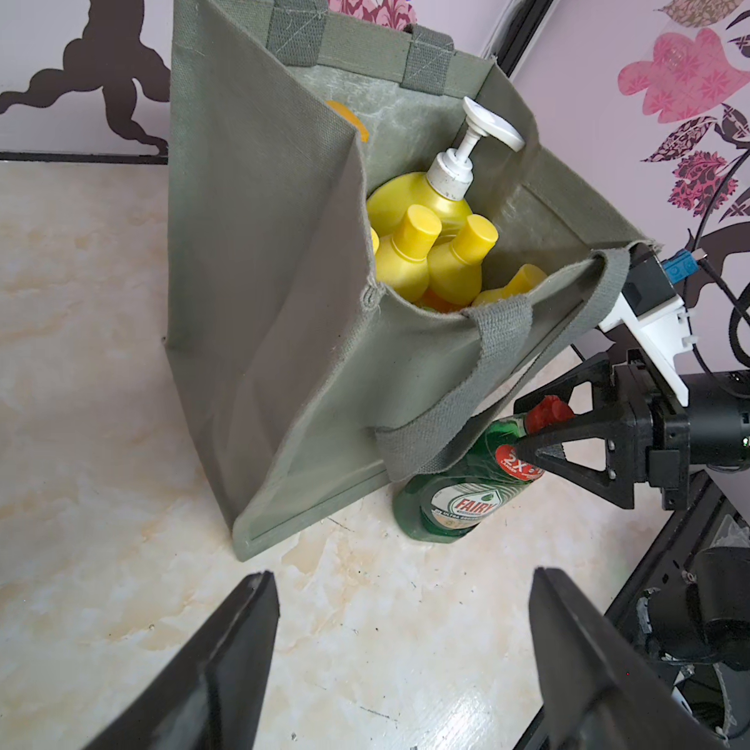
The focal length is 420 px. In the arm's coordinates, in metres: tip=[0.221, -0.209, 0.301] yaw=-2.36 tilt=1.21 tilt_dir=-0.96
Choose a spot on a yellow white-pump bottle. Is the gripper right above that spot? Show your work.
Yellow white-pump bottle: pixel (435, 189)
Where the gripper would land: (234, 692)
Error right in the picture ≈ 0.056 m
Error up in the picture ≈ 0.301 m
Picture right, in the arm's axes = (cos(yaw), sin(yaw)) = (cos(-2.36), sin(-2.36)) = (-0.710, -0.704)
Picture up, in the arm's axes = (-sin(yaw), cos(yaw)) = (0.704, -0.710)
Move = error right × picture right + error up × picture up = 0.056 × (-0.710, -0.704) + 0.301 × (0.704, -0.710) = (0.172, -0.253) m
New position = tip + move = (0.221, -0.209) + (0.172, -0.253) = (0.393, -0.462) m
Length of the move = √(0.172² + (-0.253)²) = 0.306 m
Lined up (within 0.02 m)? 0.306 ≥ 0.02, so no
